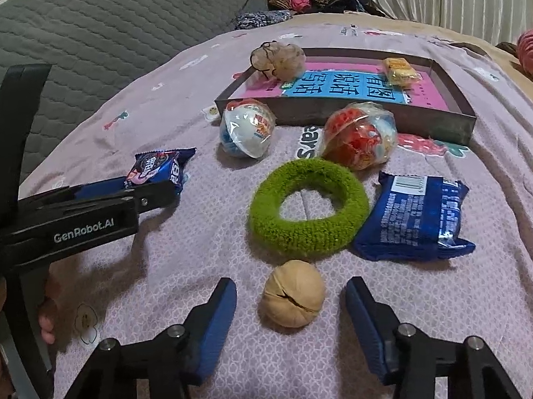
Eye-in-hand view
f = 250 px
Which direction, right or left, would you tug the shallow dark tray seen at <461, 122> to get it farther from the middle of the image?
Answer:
right
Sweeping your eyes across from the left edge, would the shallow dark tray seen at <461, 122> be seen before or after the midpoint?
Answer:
after
